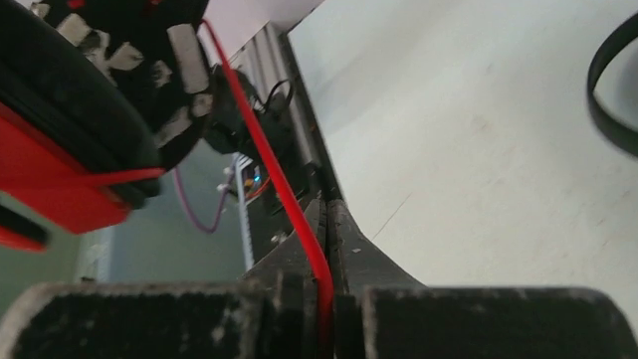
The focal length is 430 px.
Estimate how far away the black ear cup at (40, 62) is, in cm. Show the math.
True span ≈ 2.2 cm
Opposite edges: (8, 104), (61, 36)
Span in pixels = √((61 − 8)² + (104 − 36)²) = 86 px
Depth = focal length × true span ÷ span in pixels = 430 × 2.2 ÷ 86 = 11.0 cm
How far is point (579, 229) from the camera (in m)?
0.321
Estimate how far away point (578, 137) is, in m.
0.351
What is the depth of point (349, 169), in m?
0.501
